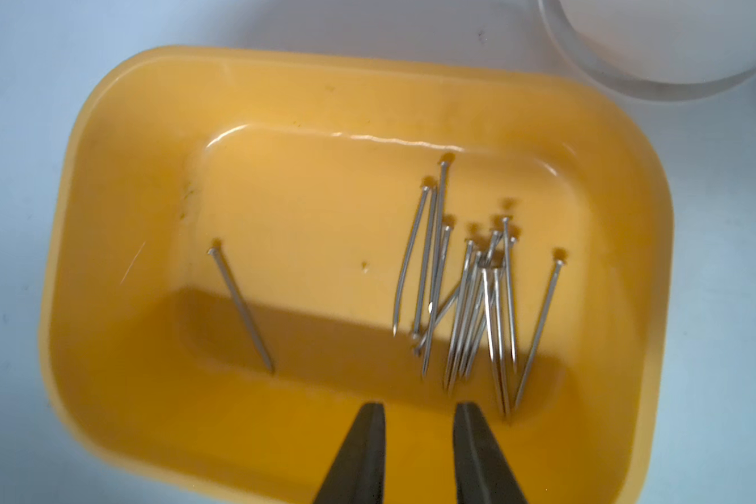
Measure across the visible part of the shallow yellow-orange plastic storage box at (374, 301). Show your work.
Actual size ≈ 24.4 cm
Opposite edges: (47, 270), (664, 329)
Size in the image = √((664 - 47)² + (329 - 270)²) = 620 px
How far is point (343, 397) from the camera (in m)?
0.205
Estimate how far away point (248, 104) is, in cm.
19.8
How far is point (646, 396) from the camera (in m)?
0.128
